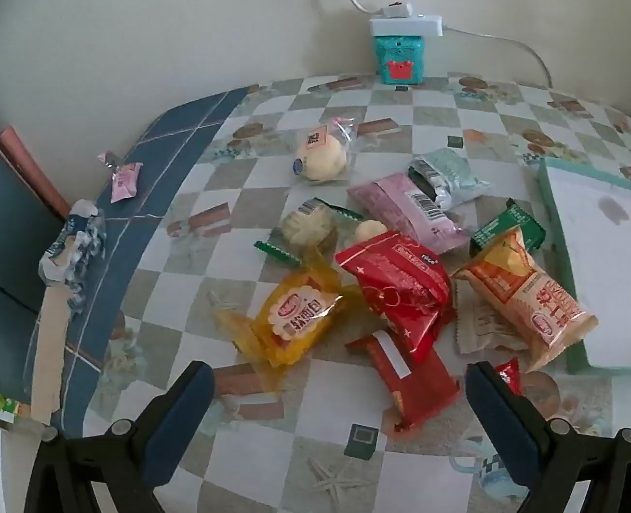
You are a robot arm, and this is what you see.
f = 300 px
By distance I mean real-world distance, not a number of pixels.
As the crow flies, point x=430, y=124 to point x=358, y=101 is 13.1 cm.
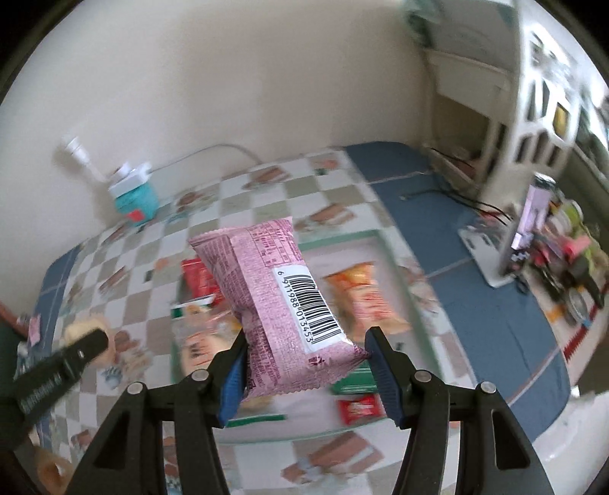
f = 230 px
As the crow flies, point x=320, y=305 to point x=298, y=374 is 3.1 cm.
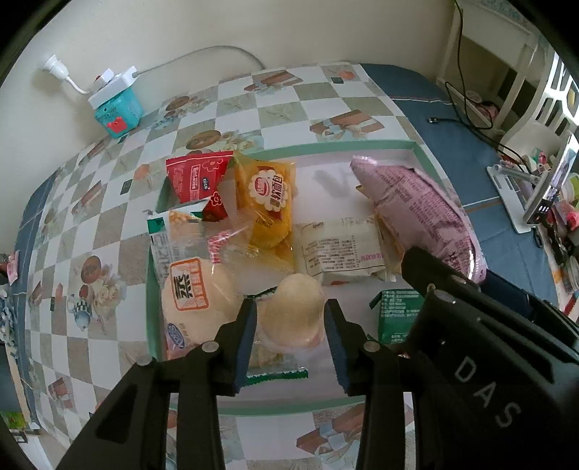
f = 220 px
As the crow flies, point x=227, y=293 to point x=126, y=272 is 17.3 cm.
